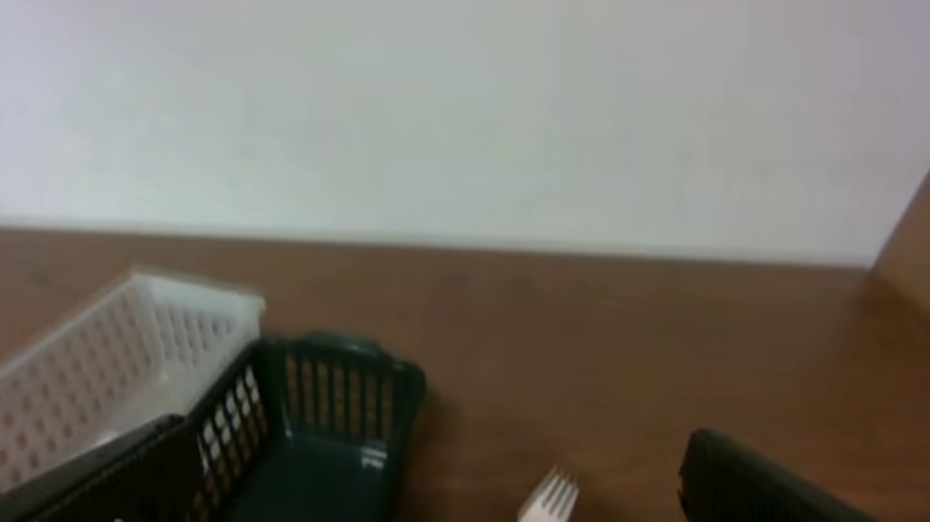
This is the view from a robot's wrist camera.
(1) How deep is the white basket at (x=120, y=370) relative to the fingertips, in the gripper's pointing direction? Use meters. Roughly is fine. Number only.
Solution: 0.25
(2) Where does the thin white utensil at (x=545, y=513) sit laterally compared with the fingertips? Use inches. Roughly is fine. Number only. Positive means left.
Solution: -3
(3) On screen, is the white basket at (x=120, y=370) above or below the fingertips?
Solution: above
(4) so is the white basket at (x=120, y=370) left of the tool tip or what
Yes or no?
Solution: yes
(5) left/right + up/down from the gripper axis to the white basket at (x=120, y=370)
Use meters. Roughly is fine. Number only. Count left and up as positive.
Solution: [0.24, -0.16]
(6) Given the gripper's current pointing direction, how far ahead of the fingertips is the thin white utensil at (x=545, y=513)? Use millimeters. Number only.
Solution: 177
